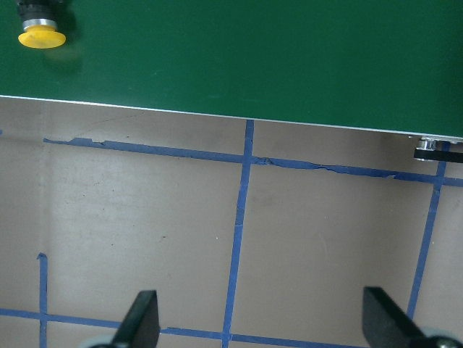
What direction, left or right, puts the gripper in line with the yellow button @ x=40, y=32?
left
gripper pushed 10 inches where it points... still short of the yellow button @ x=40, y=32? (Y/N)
N
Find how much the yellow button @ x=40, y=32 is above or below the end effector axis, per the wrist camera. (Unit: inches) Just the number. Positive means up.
6.8
